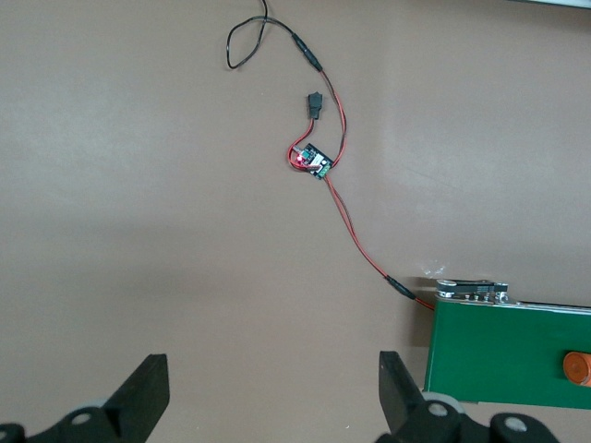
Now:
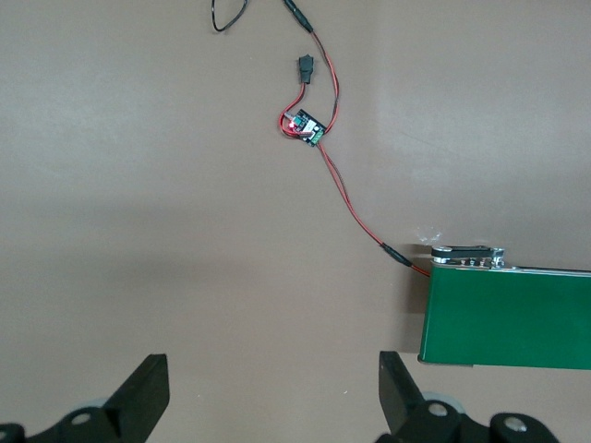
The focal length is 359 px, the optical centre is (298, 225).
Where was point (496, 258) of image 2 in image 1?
[500, 293]
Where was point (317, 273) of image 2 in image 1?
[321, 304]
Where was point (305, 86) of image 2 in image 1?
[313, 121]
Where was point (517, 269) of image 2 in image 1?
[521, 305]
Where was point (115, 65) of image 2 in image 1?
[131, 98]
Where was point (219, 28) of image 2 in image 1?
[232, 65]
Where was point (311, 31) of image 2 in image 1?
[321, 70]
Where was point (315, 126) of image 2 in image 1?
[322, 160]
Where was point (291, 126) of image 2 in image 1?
[299, 160]
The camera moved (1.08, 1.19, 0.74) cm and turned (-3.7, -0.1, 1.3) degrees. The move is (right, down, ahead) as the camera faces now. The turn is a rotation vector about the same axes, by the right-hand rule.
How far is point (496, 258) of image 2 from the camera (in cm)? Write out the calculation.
Match in image 1: (500, 293)
Lens distortion: small
Corrected for the turn = (500, 293) rotated by (3.7, 0.1, -1.3) degrees = (500, 265)
Shift in y = 265 - 258 = 7 px, too small to triangulate
Depth by eye ≈ 54.9 cm
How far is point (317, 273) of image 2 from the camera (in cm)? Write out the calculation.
Match in image 1: (321, 304)
Lens distortion: small
Corrected for the turn = (321, 304) rotated by (3.7, 0.1, -1.3) degrees = (323, 279)
Shift in x = 323 - 317 = 6 px, too small to triangulate
Depth by eye ≈ 58.3 cm
